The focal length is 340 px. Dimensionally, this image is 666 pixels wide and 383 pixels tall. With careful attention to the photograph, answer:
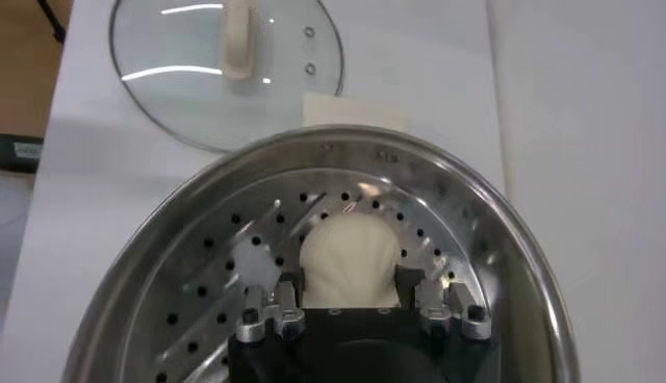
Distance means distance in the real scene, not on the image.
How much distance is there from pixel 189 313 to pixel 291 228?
0.299ft

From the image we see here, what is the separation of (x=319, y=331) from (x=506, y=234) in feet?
0.56

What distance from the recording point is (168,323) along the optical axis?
0.729 feet

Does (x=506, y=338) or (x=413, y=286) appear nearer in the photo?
(x=413, y=286)

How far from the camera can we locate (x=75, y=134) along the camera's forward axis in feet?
1.20

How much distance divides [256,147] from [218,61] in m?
0.25

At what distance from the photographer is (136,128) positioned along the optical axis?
1.259 feet

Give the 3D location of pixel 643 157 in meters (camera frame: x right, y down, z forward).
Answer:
(0.431, -0.056, 0.475)

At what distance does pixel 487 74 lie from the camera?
0.55m

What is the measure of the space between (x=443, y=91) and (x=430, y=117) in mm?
54

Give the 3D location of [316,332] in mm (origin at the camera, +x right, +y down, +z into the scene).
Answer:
(-8, 59, 151)

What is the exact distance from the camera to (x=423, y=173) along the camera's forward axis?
0.827 feet

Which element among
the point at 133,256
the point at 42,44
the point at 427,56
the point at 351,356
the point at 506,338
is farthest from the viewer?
the point at 42,44

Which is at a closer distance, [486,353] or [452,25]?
[486,353]

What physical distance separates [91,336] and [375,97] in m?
0.42

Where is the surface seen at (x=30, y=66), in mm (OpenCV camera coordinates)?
(-946, -408, 1054)

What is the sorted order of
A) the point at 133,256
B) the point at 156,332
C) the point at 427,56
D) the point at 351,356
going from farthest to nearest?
the point at 427,56 > the point at 156,332 > the point at 133,256 > the point at 351,356

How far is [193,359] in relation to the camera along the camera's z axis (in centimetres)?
22.5

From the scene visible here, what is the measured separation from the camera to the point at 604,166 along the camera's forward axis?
464 millimetres

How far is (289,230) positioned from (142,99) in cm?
26.5

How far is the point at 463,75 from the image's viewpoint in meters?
0.54

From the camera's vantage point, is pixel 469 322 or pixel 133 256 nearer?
pixel 469 322

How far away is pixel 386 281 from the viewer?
235 millimetres
